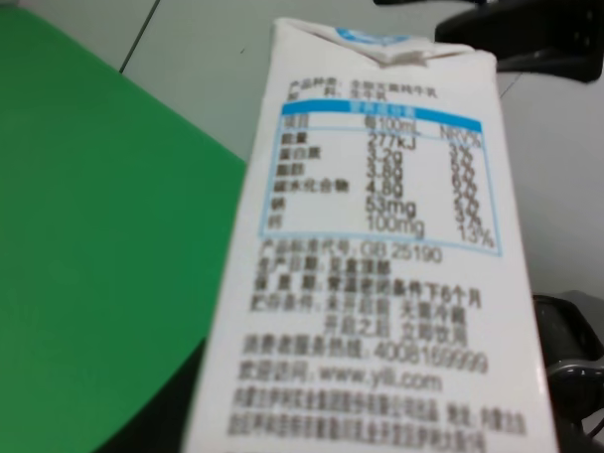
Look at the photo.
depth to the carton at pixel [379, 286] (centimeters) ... 6.8
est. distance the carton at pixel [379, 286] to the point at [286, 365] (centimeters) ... 1.4
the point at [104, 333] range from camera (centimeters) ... 44.4
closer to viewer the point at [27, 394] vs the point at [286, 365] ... point at [286, 365]
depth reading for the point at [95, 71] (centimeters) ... 72.0
